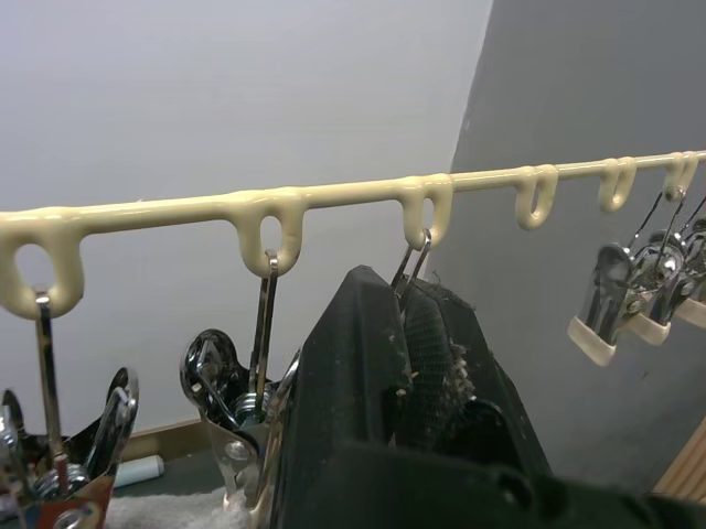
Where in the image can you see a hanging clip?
(412, 261)

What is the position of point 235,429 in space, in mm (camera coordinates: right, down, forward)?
(-28, 40, 106)

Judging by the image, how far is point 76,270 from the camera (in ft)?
0.309

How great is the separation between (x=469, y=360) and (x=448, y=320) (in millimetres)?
11

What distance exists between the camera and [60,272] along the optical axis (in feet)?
0.296

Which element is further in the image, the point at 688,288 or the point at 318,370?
the point at 688,288

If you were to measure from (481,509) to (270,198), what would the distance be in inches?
2.60

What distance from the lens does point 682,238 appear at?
0.602 feet

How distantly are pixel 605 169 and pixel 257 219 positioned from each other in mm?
126

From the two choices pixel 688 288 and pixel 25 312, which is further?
pixel 688 288

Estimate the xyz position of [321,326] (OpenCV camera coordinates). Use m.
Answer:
(-0.005, 0.011, 0.079)

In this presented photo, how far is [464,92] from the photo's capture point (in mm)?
878

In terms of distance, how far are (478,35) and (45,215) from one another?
92.9 centimetres

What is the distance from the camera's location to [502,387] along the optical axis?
0.066 meters

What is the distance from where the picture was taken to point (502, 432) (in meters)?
0.062

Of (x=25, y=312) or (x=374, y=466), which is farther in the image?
(x=25, y=312)

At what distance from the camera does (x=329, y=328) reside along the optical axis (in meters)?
0.077

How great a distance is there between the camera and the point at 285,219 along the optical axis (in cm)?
8.8
